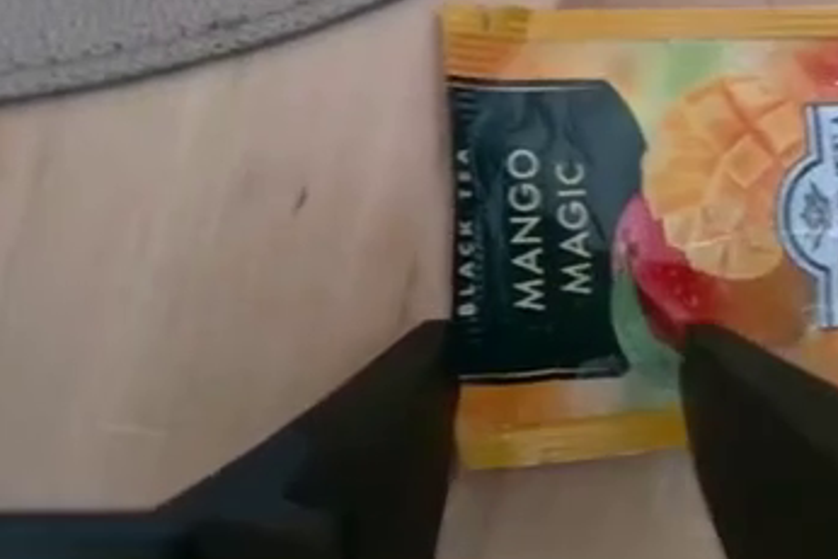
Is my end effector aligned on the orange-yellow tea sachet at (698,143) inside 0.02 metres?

Nope.

